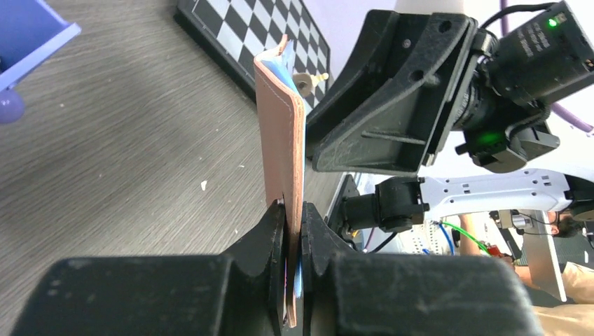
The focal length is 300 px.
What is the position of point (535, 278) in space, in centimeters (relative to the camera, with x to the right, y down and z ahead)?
(76.4, 35.1, 95.7)

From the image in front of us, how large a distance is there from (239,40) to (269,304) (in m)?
0.36

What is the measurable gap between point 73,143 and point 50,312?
0.720ft

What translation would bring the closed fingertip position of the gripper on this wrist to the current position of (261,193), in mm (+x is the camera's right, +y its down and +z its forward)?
(-41, 12, 228)

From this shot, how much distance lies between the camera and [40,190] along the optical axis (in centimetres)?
18.4

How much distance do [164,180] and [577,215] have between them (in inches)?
21.07

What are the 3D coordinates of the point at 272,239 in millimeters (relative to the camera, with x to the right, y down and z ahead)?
(-8, 22, 94)

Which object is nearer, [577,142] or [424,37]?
[424,37]

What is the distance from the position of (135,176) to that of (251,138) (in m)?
0.17

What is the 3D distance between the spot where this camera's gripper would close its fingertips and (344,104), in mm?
88

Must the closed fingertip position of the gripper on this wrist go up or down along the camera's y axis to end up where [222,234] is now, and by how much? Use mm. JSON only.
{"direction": "down", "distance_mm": 49}

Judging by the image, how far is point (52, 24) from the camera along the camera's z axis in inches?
5.79

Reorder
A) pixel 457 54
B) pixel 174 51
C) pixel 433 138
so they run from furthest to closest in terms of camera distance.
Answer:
pixel 174 51, pixel 433 138, pixel 457 54

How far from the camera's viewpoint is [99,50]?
9.26 inches

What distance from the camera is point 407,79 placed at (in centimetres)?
17.7

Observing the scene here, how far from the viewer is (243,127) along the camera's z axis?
0.38 m

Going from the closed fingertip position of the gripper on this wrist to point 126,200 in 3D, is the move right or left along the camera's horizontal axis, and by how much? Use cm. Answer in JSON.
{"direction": "left", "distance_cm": 12.6}

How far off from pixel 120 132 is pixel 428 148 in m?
0.23

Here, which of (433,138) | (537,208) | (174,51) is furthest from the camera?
(537,208)

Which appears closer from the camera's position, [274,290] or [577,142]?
[274,290]

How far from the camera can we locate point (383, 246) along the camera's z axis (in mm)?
627

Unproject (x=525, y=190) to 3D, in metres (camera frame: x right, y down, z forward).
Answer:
(0.335, 0.031, 0.438)

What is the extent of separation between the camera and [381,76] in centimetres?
21.3

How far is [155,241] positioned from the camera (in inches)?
9.52

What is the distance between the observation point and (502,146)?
0.893ft

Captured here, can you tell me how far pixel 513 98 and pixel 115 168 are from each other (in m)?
0.31

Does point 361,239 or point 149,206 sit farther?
point 361,239
